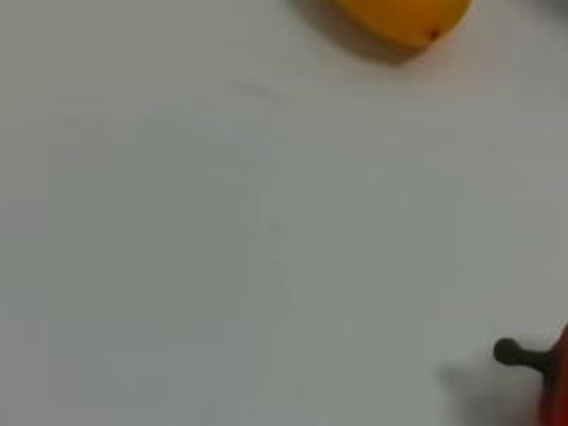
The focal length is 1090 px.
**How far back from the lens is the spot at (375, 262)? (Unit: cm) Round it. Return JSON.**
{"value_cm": 40}

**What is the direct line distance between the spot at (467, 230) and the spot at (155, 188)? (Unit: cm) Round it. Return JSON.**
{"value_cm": 12}

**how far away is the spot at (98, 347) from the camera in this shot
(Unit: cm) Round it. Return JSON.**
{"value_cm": 38}

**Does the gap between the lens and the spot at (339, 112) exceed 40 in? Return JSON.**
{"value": false}

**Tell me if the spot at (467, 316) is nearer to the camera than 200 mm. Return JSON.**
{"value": false}

